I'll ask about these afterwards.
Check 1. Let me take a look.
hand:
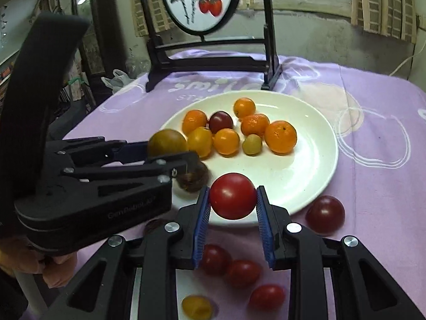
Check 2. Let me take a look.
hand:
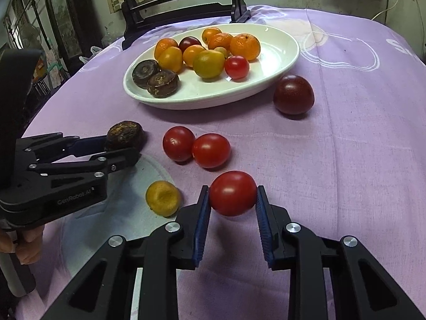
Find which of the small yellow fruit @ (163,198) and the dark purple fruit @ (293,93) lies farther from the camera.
The more distant is the dark purple fruit.

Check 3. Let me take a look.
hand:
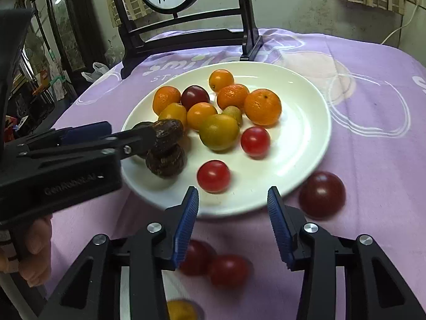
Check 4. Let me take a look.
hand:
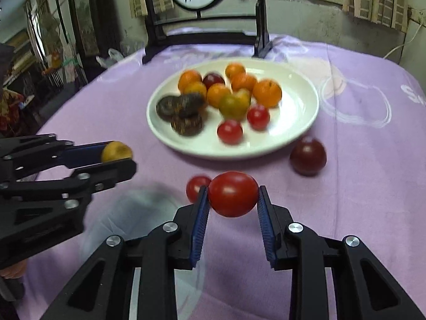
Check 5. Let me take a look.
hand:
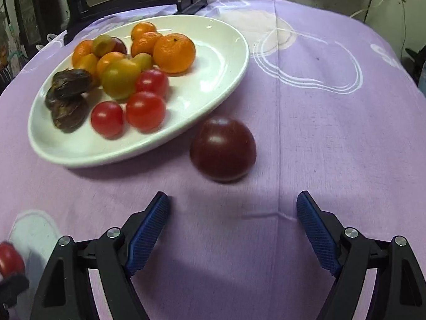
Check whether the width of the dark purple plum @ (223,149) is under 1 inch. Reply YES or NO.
NO

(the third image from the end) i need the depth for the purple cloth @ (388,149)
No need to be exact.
The depth is 7 inches.

